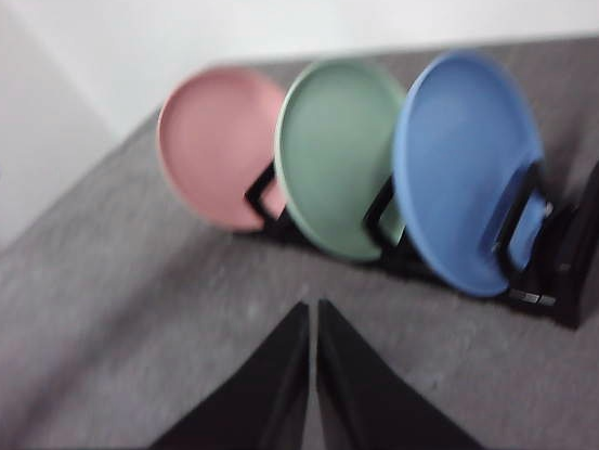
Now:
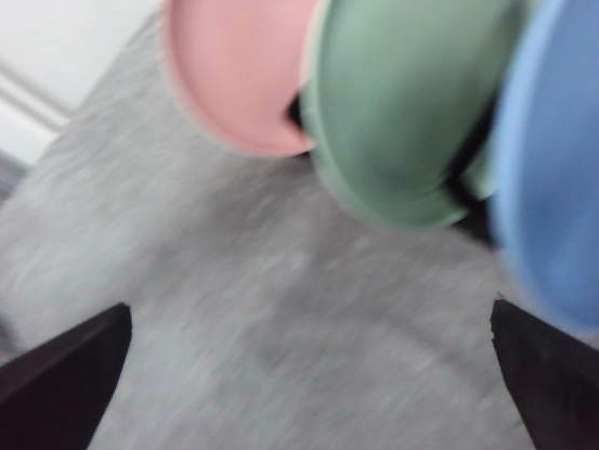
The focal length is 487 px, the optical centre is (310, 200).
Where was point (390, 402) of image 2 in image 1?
hidden
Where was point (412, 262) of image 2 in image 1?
[345, 297]
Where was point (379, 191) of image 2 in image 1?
[323, 226]
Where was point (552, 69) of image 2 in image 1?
[424, 128]
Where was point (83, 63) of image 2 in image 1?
[24, 201]
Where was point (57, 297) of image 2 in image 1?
[1, 377]
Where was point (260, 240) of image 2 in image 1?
[218, 299]
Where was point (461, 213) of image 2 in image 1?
[378, 251]
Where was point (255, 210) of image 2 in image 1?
[213, 279]
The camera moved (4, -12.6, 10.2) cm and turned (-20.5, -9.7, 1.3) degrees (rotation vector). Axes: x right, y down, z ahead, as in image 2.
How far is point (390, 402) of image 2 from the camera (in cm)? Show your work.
Same point in image 1: hidden, so can't triangulate
Estimated depth ≈ 33.0 cm
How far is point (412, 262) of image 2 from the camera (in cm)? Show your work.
Same point in image 1: (345, 297)
Lens distortion: small
Corrected for the turn = (345, 297) rotated by (20.5, 9.7, -1.3) degrees = (430, 119)
Shift in y = 119 − 262 = -143 px
Pixels from centre = 119 − 200 = -81 px
Depth = (focal length × move down − pixels from centre × move ahead) / shift = (487 × (-12.6) − (-81) × 10.2) / (-143) = (-6136.2 − (-826.2)) / (-143) = -5310 / (-143) = 37.1 cm
